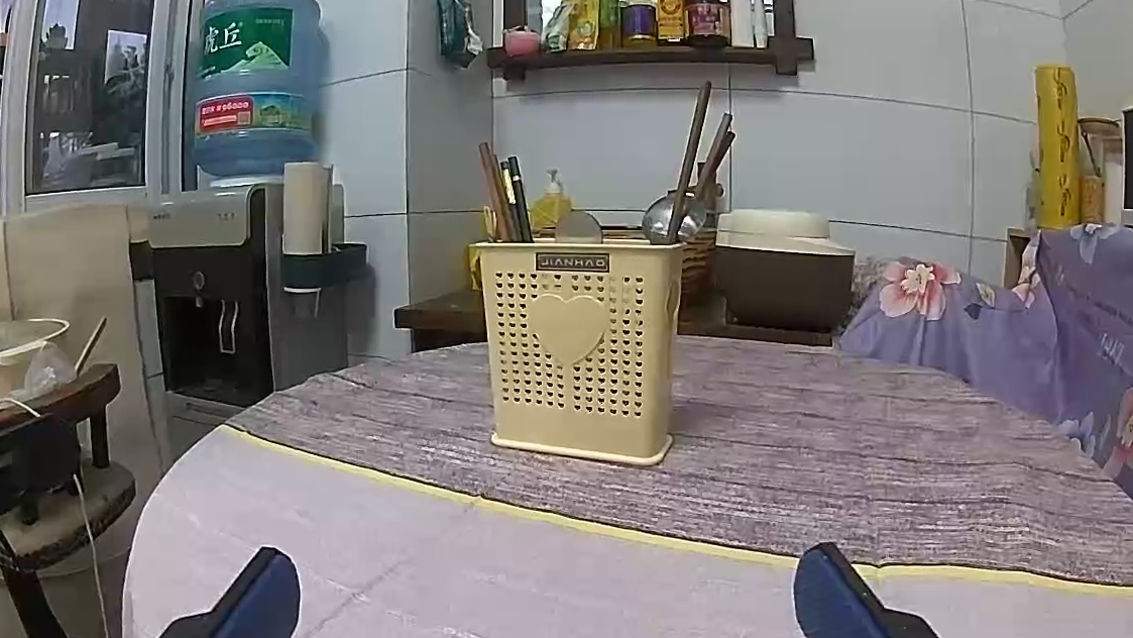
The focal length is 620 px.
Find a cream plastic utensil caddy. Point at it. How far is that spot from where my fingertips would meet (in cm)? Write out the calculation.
Where the fingertips would meet: at (551, 545), depth ≈ 12.9 cm
Cream plastic utensil caddy: at (581, 321), depth ≈ 42.4 cm
Forward = object depth - fingertip depth = 42.4 - 12.9 = 29.5 cm
Right of the fingertips ≈ 2.3 cm
Down from the fingertips ≈ -7.3 cm
Total distance = sqrt(forward^2 + right^2 + down^2) = sqrt(29.5^2 + 2.3^2 + (-7.3)^2) = 30.5 cm
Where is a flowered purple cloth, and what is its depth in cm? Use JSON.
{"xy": [1035, 339], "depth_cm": 80.1}
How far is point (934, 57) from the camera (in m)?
1.09
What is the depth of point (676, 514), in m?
0.36
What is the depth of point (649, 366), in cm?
41.7
